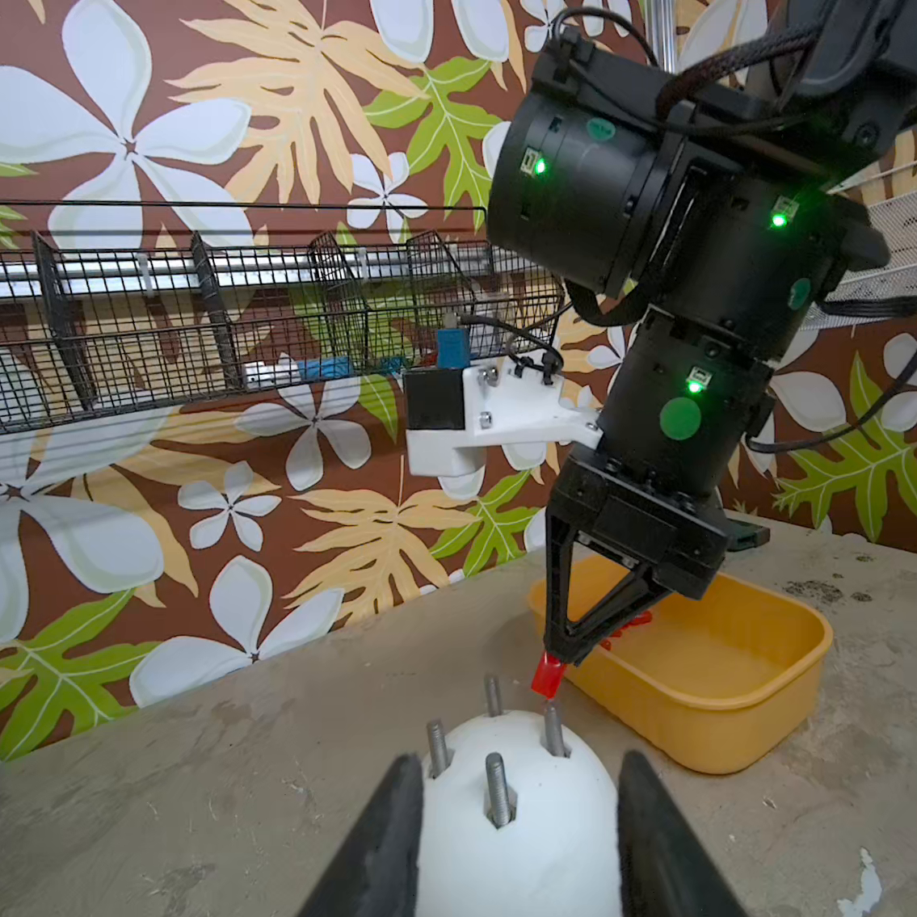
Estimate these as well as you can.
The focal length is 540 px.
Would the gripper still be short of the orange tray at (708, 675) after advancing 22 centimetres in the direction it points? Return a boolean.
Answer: true
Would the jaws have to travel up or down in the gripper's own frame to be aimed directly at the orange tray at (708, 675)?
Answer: down
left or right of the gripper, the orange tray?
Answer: right
